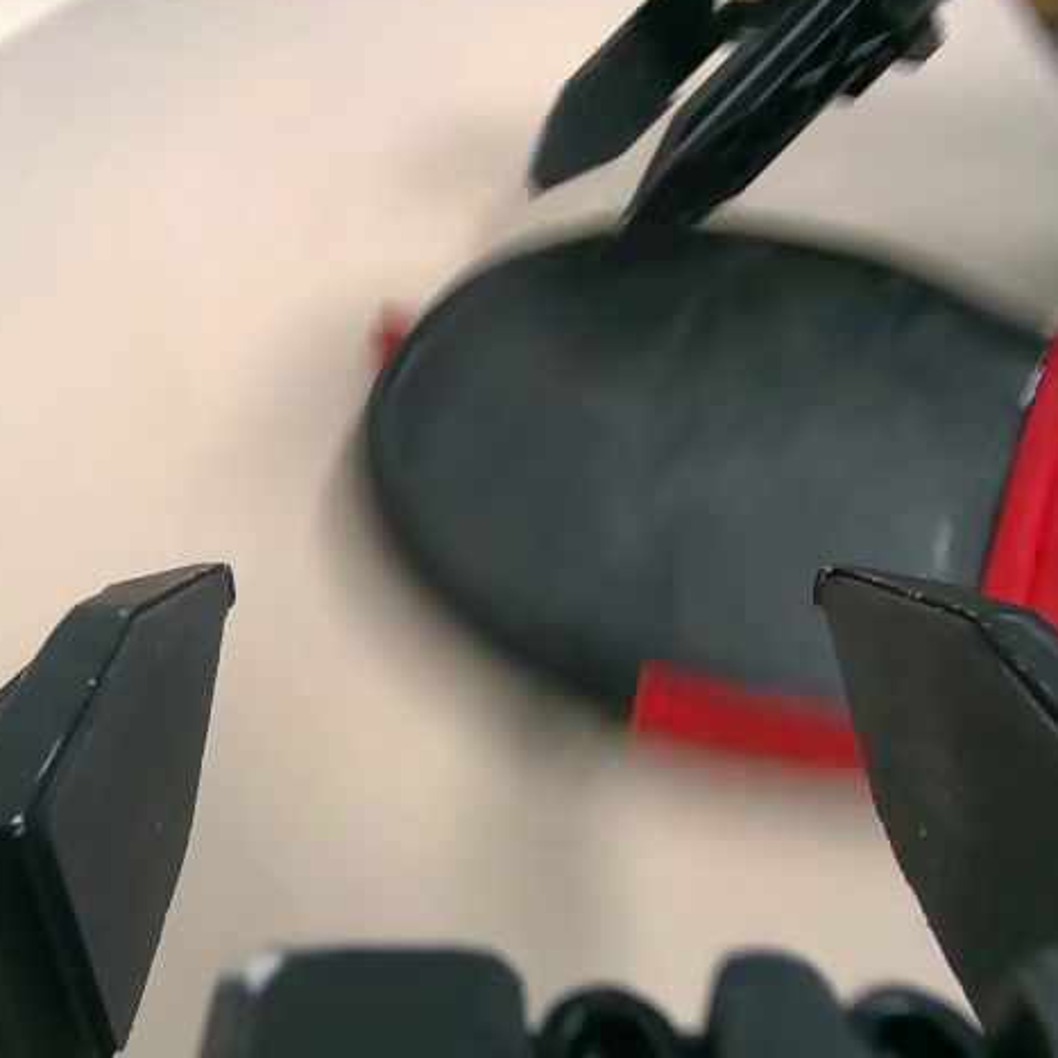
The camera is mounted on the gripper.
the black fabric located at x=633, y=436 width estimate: 14.1 centimeters
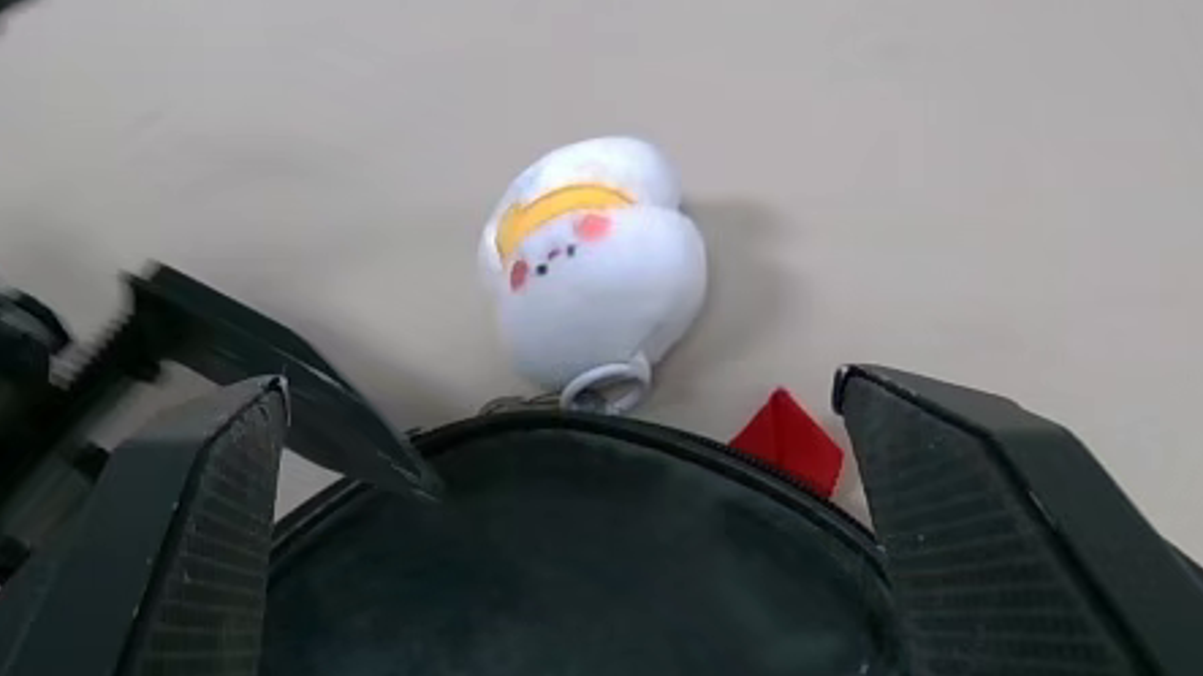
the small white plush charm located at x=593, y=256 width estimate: 5.4 centimeters
